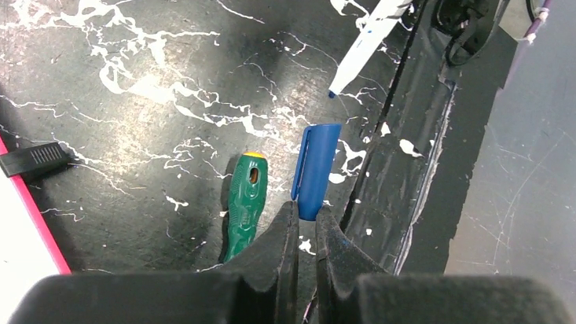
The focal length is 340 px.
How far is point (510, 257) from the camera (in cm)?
37.5
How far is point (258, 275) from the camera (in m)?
0.073
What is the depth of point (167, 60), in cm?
25.2
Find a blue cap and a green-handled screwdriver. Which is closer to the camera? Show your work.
Blue cap: pixel (312, 169), depth ≈ 13.9 cm
Green-handled screwdriver: pixel (247, 185), depth ≈ 24.2 cm
Depths: 13.9 < 24.2
Answer: blue cap
